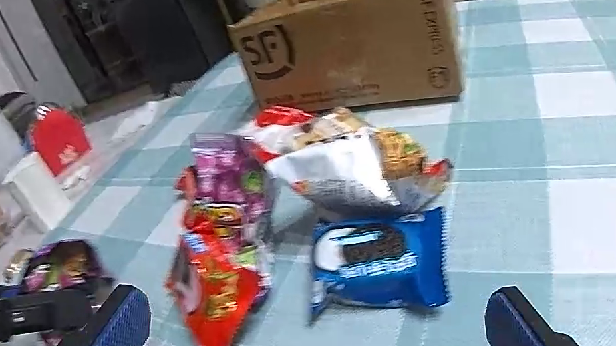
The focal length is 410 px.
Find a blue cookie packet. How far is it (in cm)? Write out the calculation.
Pixel: (374, 261)
Edge pixels: (312, 271), (443, 256)
Span in pixels = sqrt((443 - 312)^2 + (271 - 256)^2) = 132 px
True span: about 7.3 cm
Distance from the camera = focal length * true span / span in pixels = 410 * 7.3 / 132 = 22.7 cm
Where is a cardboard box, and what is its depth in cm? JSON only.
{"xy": [363, 38], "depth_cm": 35.8}
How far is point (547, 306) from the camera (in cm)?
18.6
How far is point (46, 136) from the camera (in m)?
0.866
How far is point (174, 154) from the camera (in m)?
0.501
